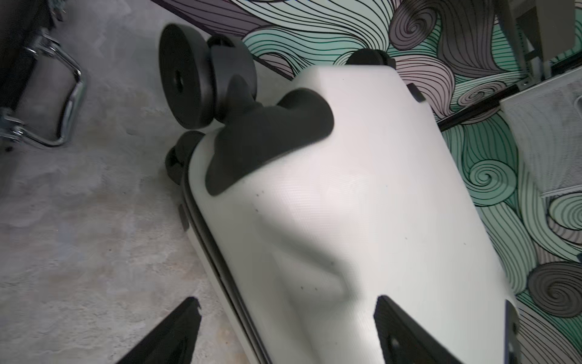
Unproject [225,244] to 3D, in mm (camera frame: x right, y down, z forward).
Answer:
(-42, 38, 135)

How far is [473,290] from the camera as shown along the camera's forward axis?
191 millimetres

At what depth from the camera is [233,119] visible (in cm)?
11.3

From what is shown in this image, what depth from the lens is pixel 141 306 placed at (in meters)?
0.207

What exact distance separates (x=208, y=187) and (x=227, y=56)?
74 mm

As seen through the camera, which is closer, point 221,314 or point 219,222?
point 219,222

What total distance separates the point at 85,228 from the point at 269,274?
8.13 inches

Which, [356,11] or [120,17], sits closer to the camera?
[120,17]

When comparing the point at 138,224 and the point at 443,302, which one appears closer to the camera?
the point at 443,302

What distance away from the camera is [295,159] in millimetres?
110

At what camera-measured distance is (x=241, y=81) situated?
12.1 cm

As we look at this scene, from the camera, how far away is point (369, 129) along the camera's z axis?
15.6 centimetres

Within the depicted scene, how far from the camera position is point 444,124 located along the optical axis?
0.762m

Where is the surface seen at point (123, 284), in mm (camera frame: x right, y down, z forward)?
(-165, 94, 204)

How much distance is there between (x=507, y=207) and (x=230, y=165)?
0.858m

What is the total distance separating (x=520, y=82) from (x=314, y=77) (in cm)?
84.1

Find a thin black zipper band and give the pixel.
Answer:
[214,258]

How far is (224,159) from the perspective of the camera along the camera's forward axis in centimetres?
11.2
